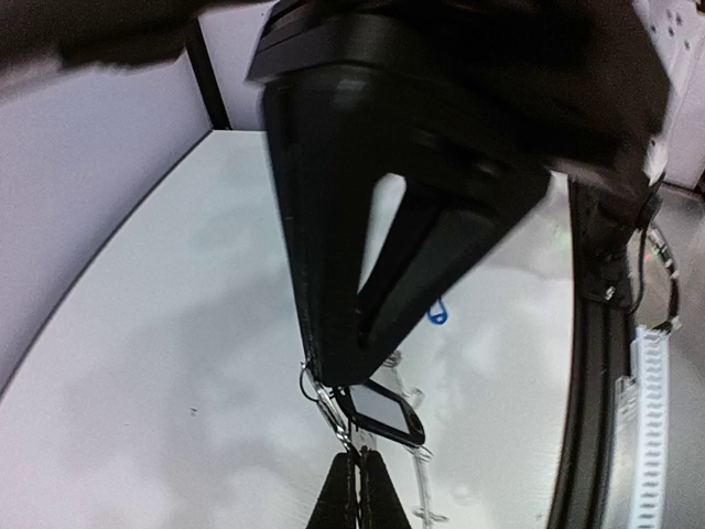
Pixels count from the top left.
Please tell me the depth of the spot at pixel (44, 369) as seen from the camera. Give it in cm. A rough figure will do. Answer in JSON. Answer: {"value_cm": 40}
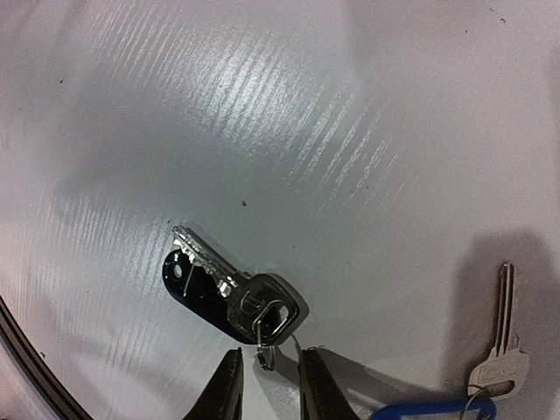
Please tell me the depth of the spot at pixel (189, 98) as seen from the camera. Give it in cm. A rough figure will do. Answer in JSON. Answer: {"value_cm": 10}
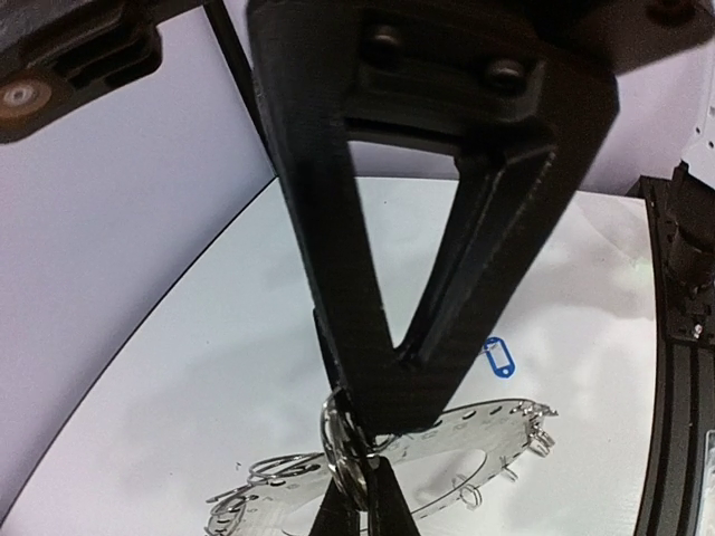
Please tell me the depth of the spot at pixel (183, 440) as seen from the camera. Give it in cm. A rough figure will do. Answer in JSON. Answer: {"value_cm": 39}
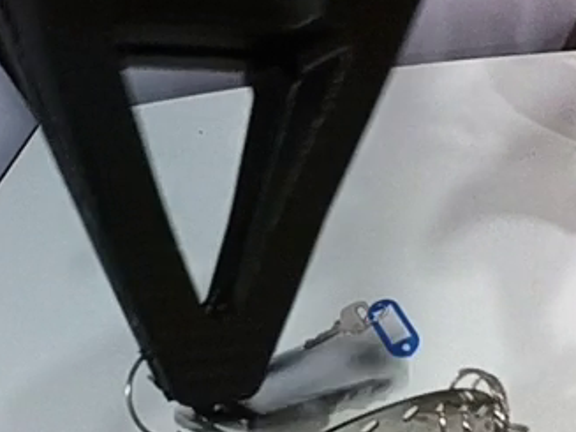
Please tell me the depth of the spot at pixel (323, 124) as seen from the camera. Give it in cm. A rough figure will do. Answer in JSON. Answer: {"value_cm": 9}
